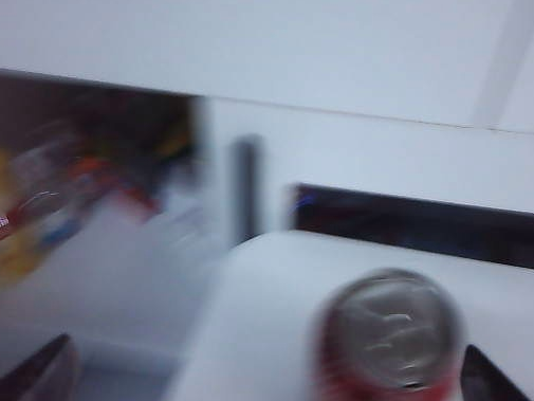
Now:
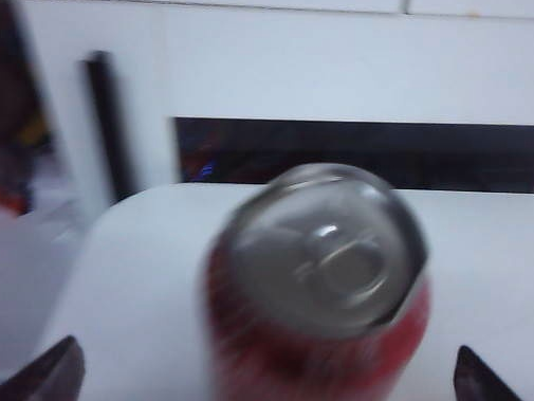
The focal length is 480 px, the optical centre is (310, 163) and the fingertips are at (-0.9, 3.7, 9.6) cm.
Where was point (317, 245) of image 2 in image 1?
[389, 326]
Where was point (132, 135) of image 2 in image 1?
[266, 192]
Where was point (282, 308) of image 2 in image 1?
[363, 363]
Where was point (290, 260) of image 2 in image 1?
[370, 332]
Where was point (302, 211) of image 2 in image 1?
[382, 300]
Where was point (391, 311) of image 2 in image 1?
[432, 376]
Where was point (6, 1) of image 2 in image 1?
[196, 97]
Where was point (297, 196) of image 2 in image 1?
[382, 289]
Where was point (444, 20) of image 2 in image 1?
[520, 135]
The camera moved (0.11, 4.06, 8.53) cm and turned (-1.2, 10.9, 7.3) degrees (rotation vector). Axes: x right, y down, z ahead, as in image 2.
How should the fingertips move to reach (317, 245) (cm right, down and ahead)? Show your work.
Same point in image 1: (389, 326)
Lens distortion: small
Without the rotation = (389, 326) rotated by (1.2, -10.9, -7.3) degrees = (316, 307)
Parallax in y = 307 − 245 = 62 px
Pixels from centre = 307 − 163 = 144 px
Depth = (focal length × move down − pixels from centre × move ahead) / parallax = (480 × 4.06 − 144 × 8.53) / 62 = (1948.8 − 1228.32) / 62 = 720.48 / 62 = 11.6 cm
Right of the camera = (x − centre x) × depth / focal length = (317 − 310) × 11.6 / 480 = 0.2 cm
Down from the camera = (y − centre y) × depth / focal length = (245 − 163) × 11.6 / 480 = 2.0 cm
From the fingertips = (right, down, depth) − fingertips = (0.2, 2.0, 11.6) − (-0.9, 3.7, 9.6) = (1.1, -1.7, 2.0) cm
Would the fingertips close on that exact spot? no
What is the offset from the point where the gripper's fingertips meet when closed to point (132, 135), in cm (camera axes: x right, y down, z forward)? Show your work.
Same point in image 1: (266, 192)
Lens distortion: small
Without the rotation = (266, 192) rotated by (1.2, -10.9, -7.3) degrees = (175, 194)
Parallax in y = 194 − 135 = 59 px
Pixels from centre = 194 − 163 = 31 px
Depth = (focal length × move down − pixels from centre × move ahead) / parallax = (480 × 4.06 − 31 × 8.53) / 59 = (1948.8 − 264.43) / 59 = 1684.37 / 59 = 28.5 cm
Right of the camera = (x − centre x) × depth / focal length = (132 − 310) × 28.5 / 480 = -10.6 cm
Down from the camera = (y − centre y) × depth / focal length = (135 − 163) × 28.5 / 480 = -1.7 cm
From the fingertips = (right, down, depth) − fingertips = (-10.6, -1.7, 28.5) − (-0.9, 3.7, 9.6) = (-9.7, -5.4, 18.9) cm
Would the fingertips close on that exact spot? no
